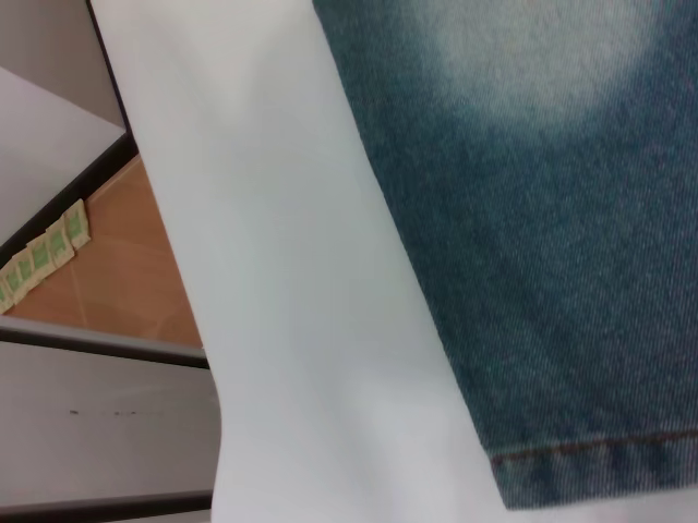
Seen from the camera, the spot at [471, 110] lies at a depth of 240 mm.
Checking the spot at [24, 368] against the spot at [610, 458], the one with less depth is the spot at [610, 458].
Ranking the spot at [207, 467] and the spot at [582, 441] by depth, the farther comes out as the spot at [207, 467].
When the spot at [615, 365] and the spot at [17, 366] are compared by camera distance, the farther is the spot at [17, 366].
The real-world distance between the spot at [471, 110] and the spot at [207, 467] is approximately 458 mm.
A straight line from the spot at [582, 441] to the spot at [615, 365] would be 24 mm long.
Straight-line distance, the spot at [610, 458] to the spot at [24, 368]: 446 mm.
